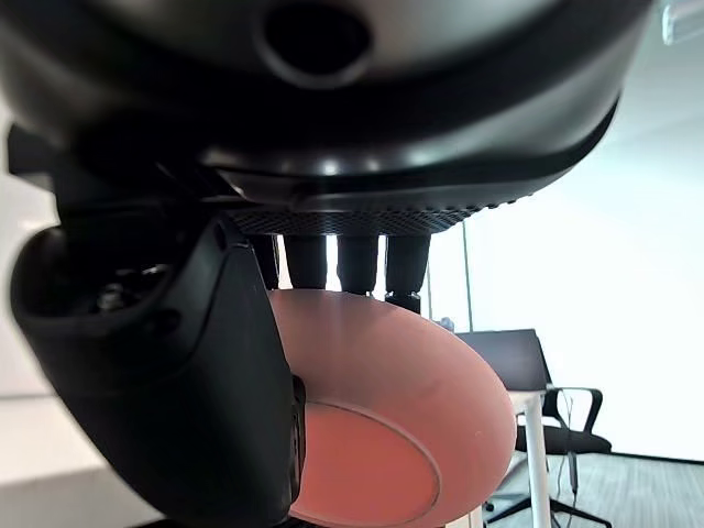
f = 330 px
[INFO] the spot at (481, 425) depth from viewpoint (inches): 4.3
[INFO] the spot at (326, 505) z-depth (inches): 5.5
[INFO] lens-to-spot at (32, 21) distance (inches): 1.4
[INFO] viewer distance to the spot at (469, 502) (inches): 4.6
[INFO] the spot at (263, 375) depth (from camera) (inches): 2.6
